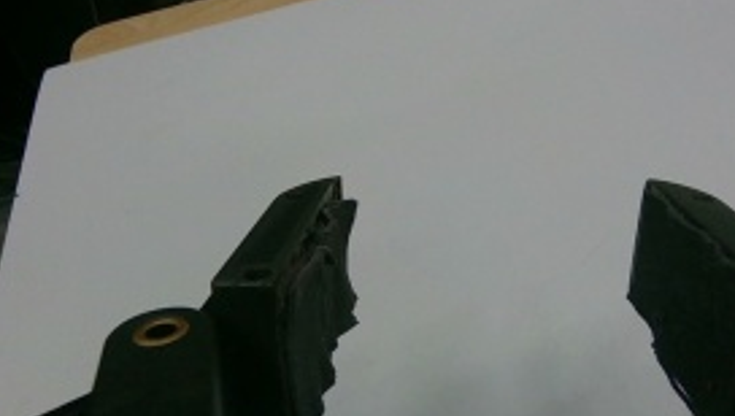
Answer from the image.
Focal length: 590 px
<question>Let me know the depth of the surface at 366,268. No need to be exact. Don't use digits.</question>
<answer>Two hundred twenty-eight millimetres.</answer>
<question>In three-dimensional space, how far apart are the surface at 131,141 and the surface at 366,268? No need to be exact. Don't use digits.</question>
<answer>One hundred sixty-three millimetres.</answer>
<question>How far back from the lens is the surface at 139,58? No need to be exact. Don't use digits.</question>
<answer>Three hundred eighty-six millimetres.</answer>
<question>the depth at the surface at 536,339? No need to be exact. Don't use digits.</question>
<answer>One hundred ninety-one millimetres.</answer>
<question>From the camera's point of view, which is nearer: the surface at 455,379 or the surface at 131,141?</question>
<answer>The surface at 455,379.</answer>
<question>Estimate depth: the surface at 82,209. No need to be exact. Don't use digits.</question>
<answer>Two hundred eighty-seven millimetres.</answer>
